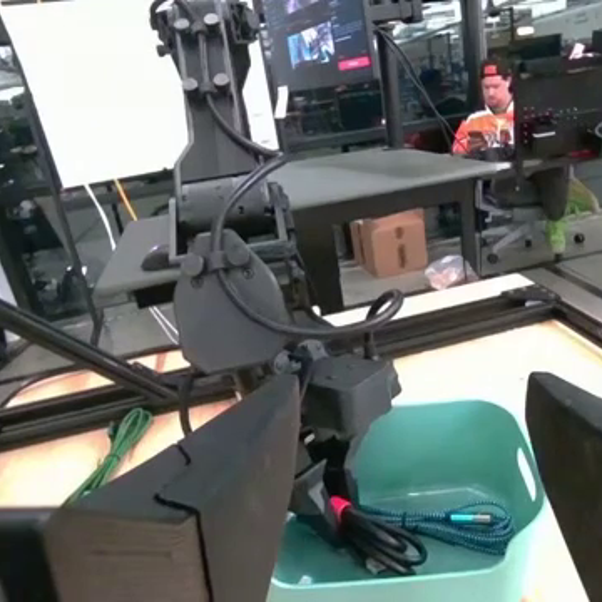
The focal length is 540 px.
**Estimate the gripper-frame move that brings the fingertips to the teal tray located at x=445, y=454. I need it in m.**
right: 0.051 / down: 0.216 / forward: 0.273

